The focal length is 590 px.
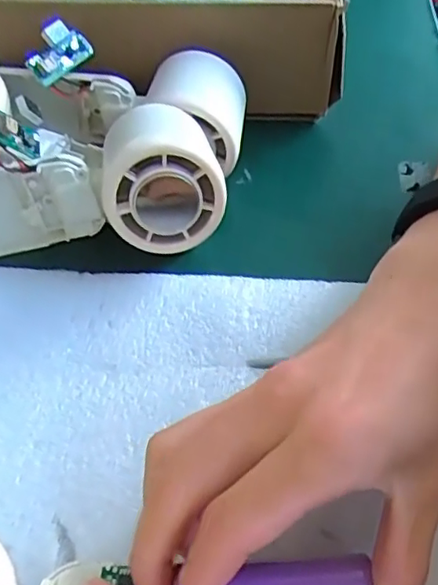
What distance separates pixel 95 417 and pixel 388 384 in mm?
133

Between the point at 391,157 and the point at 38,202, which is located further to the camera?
the point at 391,157

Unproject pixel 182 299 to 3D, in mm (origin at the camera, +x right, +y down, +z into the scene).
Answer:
(-17, 4, 287)

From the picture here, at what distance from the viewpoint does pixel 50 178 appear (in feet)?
0.954

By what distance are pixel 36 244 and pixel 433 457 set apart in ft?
0.737

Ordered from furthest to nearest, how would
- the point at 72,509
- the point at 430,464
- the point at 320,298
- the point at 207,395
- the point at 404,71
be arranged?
the point at 404,71, the point at 320,298, the point at 207,395, the point at 72,509, the point at 430,464

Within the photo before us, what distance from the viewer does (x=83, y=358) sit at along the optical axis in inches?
10.68

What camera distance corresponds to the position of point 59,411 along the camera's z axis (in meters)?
0.255

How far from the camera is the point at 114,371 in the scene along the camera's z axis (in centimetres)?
26.7

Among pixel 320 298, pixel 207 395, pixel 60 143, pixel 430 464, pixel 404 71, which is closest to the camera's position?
pixel 430 464

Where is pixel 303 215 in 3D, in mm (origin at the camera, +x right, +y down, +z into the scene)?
(50, -45, 353)

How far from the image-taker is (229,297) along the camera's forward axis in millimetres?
288

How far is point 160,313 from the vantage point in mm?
283

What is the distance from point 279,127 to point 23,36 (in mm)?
156

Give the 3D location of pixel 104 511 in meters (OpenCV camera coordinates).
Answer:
(-0.044, 0.085, 0.229)

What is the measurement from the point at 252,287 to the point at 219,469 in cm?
13.2

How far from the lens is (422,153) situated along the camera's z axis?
375mm

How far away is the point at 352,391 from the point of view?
167mm

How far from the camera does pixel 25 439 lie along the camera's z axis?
0.810 feet

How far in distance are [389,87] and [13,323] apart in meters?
0.306

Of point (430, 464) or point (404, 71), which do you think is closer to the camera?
point (430, 464)

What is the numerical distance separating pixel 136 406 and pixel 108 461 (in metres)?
0.027

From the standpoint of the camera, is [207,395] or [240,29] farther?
[240,29]
